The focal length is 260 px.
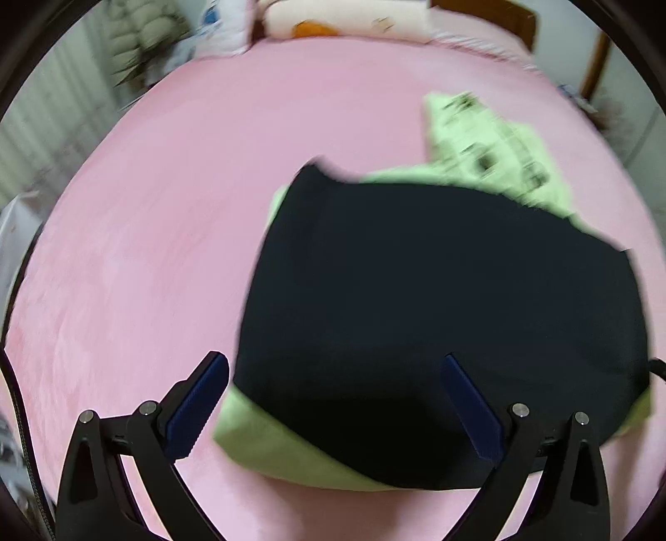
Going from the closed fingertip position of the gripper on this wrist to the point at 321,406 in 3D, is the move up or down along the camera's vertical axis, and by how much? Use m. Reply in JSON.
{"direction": "down", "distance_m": 0.047}

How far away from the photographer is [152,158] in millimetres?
320

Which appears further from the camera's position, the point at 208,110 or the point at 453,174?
the point at 208,110

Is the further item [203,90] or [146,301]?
[203,90]

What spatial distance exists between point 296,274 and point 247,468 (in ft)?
0.52

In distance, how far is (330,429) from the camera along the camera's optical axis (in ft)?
0.49

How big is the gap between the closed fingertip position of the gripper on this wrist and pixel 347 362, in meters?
0.04

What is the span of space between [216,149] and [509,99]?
59.5 cm

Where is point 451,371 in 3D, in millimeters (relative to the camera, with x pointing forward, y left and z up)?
(101, -53, -40)

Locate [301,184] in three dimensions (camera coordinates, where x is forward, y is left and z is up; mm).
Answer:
(233, 30, 94)

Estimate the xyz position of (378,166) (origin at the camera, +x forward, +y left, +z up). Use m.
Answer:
(0.263, -0.051, 0.130)

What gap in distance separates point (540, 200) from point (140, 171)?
1.944ft

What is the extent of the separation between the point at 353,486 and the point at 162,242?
29.9 cm

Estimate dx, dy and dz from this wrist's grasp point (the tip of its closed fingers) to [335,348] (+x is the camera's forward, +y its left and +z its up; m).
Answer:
(0.041, -0.002, -0.010)

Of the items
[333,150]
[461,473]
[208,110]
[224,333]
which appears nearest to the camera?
[461,473]

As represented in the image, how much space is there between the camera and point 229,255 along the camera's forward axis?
0.738 feet

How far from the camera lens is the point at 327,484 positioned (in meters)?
0.14

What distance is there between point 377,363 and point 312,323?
53 millimetres

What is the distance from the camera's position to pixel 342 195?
0.23 metres

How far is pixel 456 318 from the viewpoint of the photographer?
0.18 meters

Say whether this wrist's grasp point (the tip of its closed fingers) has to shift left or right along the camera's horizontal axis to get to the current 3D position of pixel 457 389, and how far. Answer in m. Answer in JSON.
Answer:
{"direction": "right", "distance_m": 0.053}

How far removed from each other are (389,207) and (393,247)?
42mm

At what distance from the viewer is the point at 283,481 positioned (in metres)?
0.15

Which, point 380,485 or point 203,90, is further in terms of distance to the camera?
point 203,90

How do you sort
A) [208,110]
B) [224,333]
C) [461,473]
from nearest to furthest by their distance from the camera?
[461,473] < [224,333] < [208,110]

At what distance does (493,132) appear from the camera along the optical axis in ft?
0.85

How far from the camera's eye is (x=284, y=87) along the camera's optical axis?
36.9 cm
